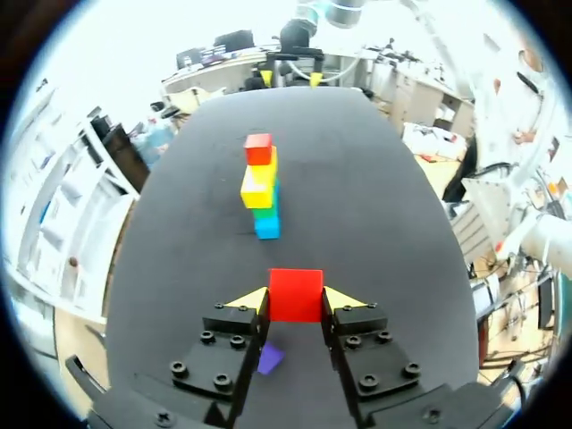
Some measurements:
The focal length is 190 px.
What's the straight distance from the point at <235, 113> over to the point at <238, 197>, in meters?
Around 0.372m.
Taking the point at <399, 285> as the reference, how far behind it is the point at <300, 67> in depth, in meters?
Around 1.875m.
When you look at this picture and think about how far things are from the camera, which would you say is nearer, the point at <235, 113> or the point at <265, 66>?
The point at <265, 66>.
